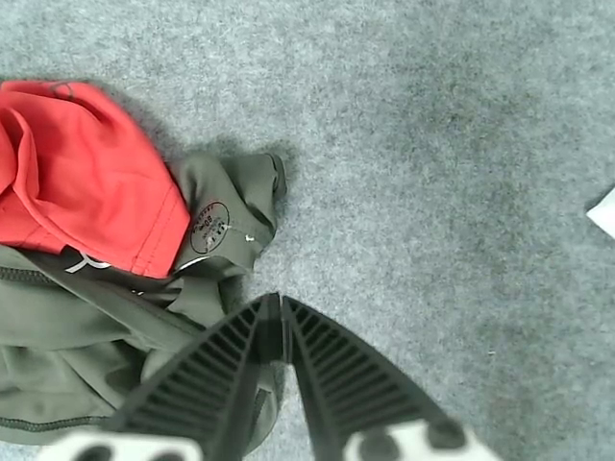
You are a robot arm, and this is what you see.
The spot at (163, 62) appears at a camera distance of 26 cm.
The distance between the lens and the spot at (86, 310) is 22 cm.
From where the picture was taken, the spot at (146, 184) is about 23 cm away.
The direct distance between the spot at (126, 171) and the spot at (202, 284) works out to 7 cm.
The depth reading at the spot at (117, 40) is 26 cm.
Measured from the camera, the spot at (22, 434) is 26 cm away.
